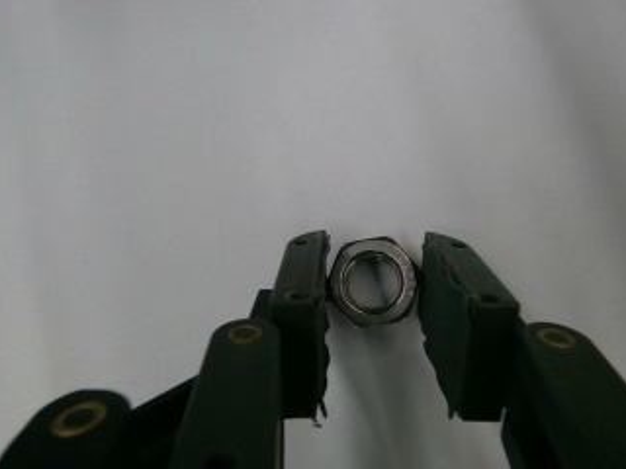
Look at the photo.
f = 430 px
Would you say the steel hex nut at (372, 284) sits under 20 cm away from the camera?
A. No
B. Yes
B
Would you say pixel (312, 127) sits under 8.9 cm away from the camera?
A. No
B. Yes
A
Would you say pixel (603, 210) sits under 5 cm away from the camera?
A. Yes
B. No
B
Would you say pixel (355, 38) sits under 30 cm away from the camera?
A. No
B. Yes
B
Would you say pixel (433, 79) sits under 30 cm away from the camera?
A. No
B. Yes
B
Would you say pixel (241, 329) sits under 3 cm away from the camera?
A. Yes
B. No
B
